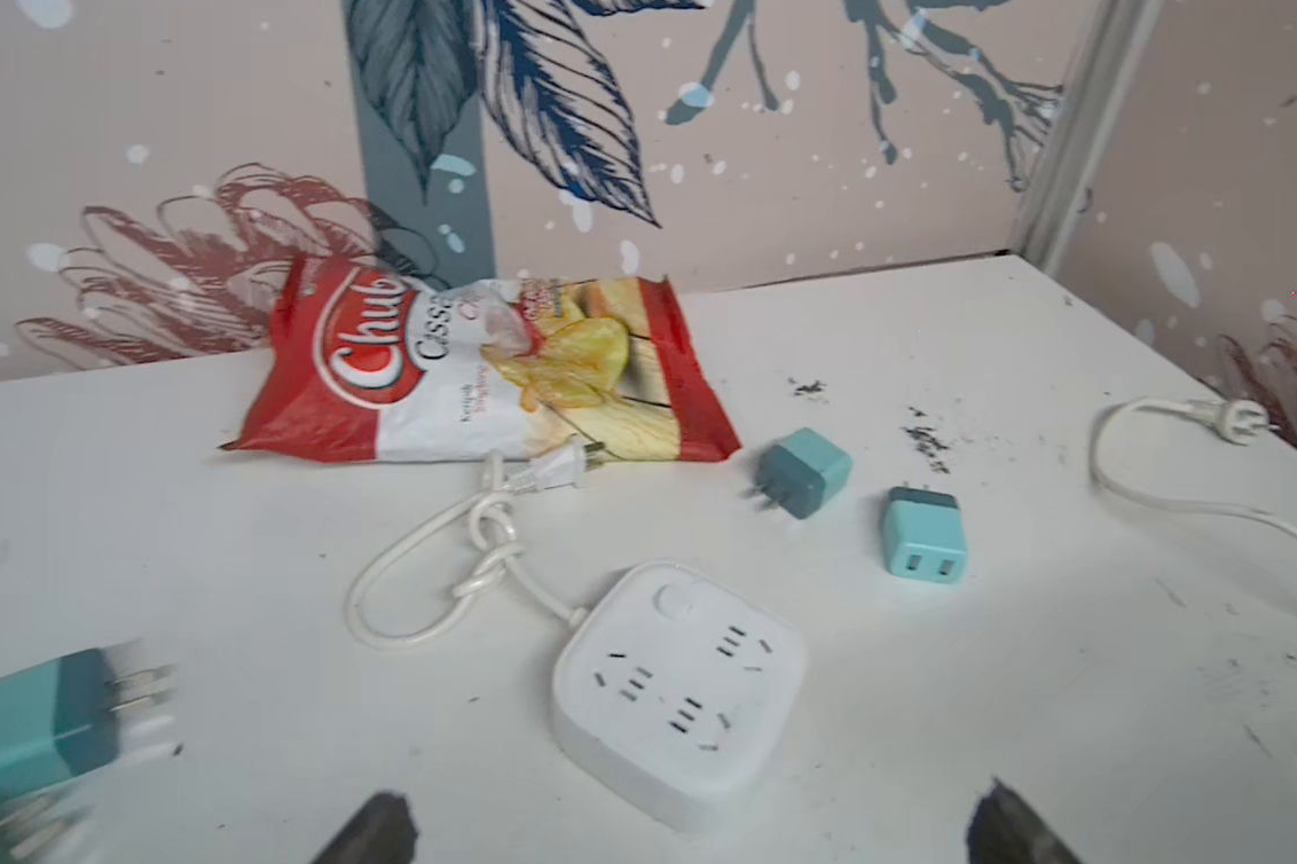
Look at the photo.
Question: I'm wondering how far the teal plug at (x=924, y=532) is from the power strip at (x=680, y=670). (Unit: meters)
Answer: ~0.168 meters

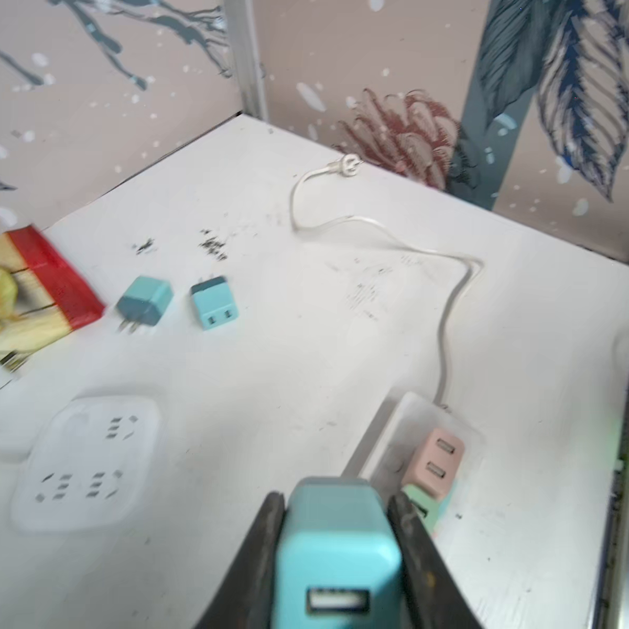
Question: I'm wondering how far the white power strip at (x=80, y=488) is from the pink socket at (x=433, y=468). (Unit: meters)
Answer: ~0.265 meters

